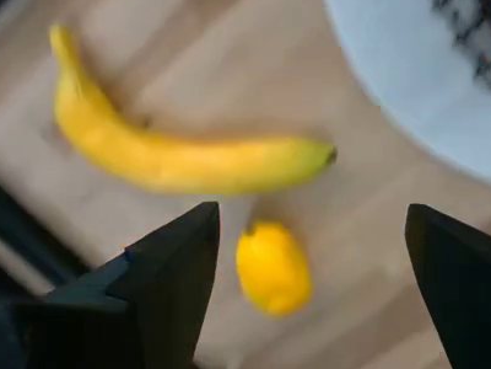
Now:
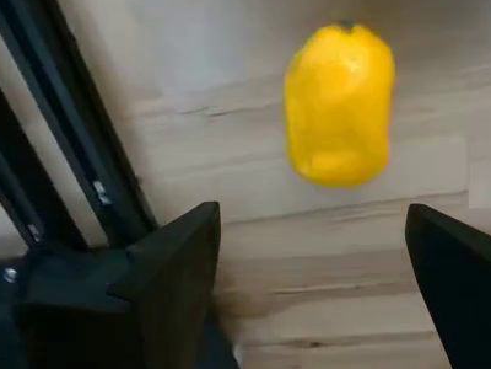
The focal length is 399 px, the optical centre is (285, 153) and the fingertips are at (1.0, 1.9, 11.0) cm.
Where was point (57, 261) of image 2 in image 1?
out of view
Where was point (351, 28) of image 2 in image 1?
[253, 230]
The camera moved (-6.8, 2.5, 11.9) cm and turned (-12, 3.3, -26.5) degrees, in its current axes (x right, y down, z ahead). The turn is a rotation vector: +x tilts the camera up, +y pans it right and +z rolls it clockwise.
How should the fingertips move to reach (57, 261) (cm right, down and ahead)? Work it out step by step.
In image 1: out of view, so can't triangulate
Depth ≈ 22.7 cm
Right of the camera = (x - centre x) × depth / focal length = (57 - 285) × 22.7 / 399 = -13.0 cm
Down from the camera = (y - centre y) × depth / focal length = (261 - 153) × 22.7 / 399 = 6.1 cm
From the fingertips = (right, down, depth) - fingertips = (-13.0, 6.1, 22.7) - (1.0, 1.9, 11.0) = (-14.0, 4.2, 11.7) cm
Between the fingers? no
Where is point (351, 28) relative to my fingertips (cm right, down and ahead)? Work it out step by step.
In image 1: (253, 230)
Lens distortion: small
Without the rotation = (253, 230) rotated by (12, -3.3, 26.5) degrees = (219, 121)
Shift in x = 219 - 351 = -132 px
Pixels from centre = 219 - 285 = -66 px
Depth = (focal length × move right - pixels from centre × move ahead) / shift = (399 × (-6.8) - (-66) × 11.9) / (-132) = (-2713.2 - (-785.4)) / (-132) = -1927.8 / (-132) = 14.6 cm
Right of the camera = (x - centre x) × depth / focal length = (351 - 285) × 14.6 / 399 = 2.4 cm
Down from the camera = (y - centre y) × depth / focal length = (28 - 153) × 14.6 / 399 = -4.6 cm
From the fingertips = (right, down, depth) - fingertips = (2.4, -4.6, 14.6) - (1.0, 1.9, 11.0) = (1.4, -6.5, 3.6) cm
Between the fingers? no
